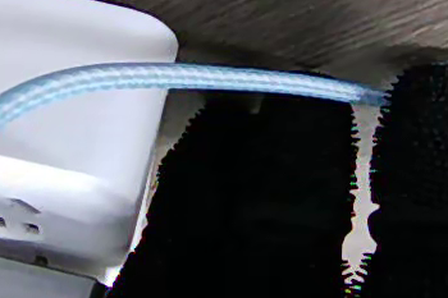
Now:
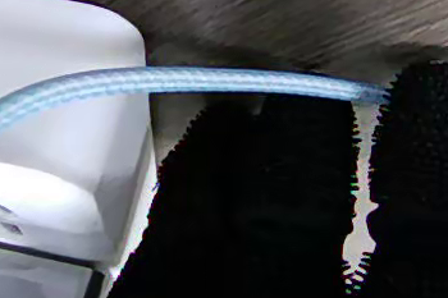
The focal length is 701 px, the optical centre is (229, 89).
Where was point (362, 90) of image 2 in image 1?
[363, 91]
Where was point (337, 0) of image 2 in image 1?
out of view
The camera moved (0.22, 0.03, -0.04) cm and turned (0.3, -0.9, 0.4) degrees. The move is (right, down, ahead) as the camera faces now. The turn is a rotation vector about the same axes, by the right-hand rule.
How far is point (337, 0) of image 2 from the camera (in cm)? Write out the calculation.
Same point in image 1: out of view, so can't triangulate
Depth by eye ≈ 10.4 cm
